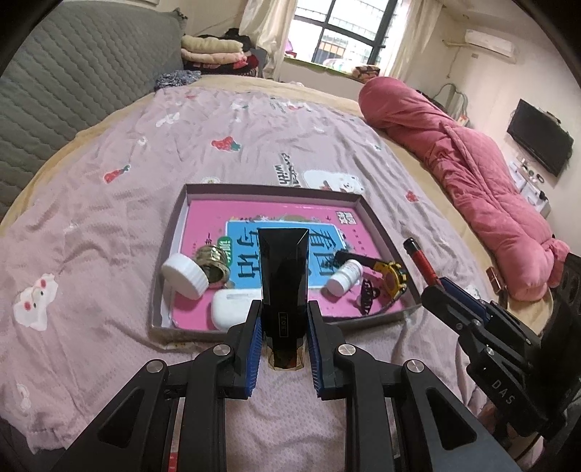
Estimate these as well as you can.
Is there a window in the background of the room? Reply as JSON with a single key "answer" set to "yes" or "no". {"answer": "yes"}
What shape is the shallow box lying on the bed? The shallow box is rectangular.
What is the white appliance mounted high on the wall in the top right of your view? It is a wall-mounted air conditioner.
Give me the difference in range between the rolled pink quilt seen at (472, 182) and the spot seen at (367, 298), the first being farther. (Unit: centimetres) The rolled pink quilt seen at (472, 182) is farther by 34.3 cm.
